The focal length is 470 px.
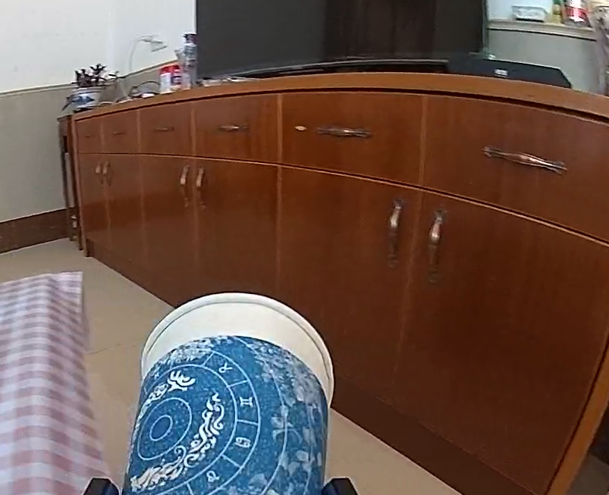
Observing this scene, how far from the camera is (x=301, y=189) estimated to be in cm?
104.7

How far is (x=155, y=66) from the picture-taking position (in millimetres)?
2246

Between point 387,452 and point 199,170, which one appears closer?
point 387,452

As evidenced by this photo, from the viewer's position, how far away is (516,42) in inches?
39.53

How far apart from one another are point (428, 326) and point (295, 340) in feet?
2.471

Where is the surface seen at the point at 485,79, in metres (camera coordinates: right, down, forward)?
(0.296, -0.285, 0.686)

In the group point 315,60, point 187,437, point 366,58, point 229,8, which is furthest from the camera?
point 229,8

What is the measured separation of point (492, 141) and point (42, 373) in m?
0.702

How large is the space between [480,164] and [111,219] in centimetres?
163.5

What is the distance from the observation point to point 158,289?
1.692 m

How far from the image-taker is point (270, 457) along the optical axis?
0.100 metres

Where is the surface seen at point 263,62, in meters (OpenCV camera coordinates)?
(-0.109, -0.622, 1.465)

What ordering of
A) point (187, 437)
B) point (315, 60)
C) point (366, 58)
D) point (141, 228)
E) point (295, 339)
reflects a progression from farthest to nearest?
point (141, 228), point (315, 60), point (366, 58), point (295, 339), point (187, 437)

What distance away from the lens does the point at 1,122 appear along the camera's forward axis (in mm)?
2237

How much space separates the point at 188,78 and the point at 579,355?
174.9 cm

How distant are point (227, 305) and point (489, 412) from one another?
76.5 centimetres

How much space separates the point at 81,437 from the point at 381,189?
715 mm

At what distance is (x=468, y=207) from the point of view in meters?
0.757

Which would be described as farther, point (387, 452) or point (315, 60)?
point (315, 60)

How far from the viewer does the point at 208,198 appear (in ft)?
4.363

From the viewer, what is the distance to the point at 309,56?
1325mm

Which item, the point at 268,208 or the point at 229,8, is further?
the point at 229,8

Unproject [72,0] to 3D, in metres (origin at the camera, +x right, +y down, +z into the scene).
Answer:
(-1.301, -1.657, 2.378)
